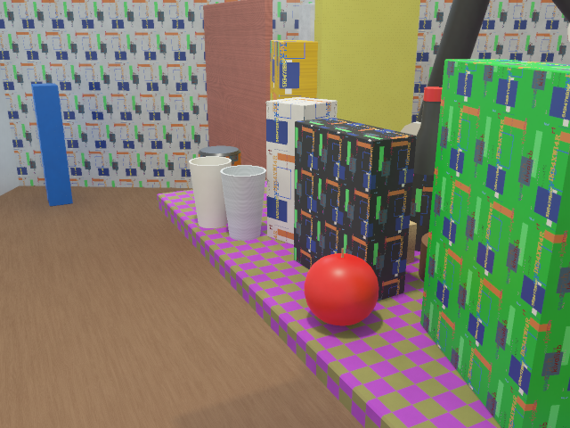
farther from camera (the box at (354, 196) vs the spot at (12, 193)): The spot at (12, 193).
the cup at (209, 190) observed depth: 0.9 m.
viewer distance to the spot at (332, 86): 2.5 m.
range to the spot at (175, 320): 2.2 m.
